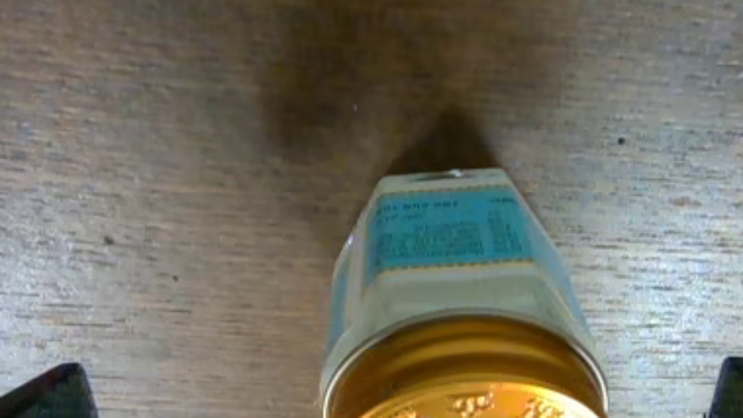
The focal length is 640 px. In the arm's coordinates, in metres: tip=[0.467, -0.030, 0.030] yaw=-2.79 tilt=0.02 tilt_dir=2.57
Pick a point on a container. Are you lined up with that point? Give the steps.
Container: at (461, 375)
Spot straight below the gripper: (402, 395)
Gap right in the picture ~ 0.007 m
Gap up in the picture ~ 0.017 m
Picture right, in the arm's axes = (cos(yaw), sin(yaw)) = (cos(-2.79), sin(-2.79)) = (-0.939, -0.344)
Picture up, in the arm's axes = (-sin(yaw), cos(yaw)) = (0.344, -0.939)
Move = gap right * picture right + gap up * picture up = 0.007 * (-0.939, -0.344) + 0.017 * (0.344, -0.939) = (-0.001, -0.018) m
Target = tip + move = (0.467, -0.030) + (-0.001, -0.018) = (0.466, -0.048) m
Distance to move = sqrt((-0.001)**2 + (-0.018)**2) = 0.018 m
Lined up (within 0.02 m)? 0.018 < 0.02, so yes
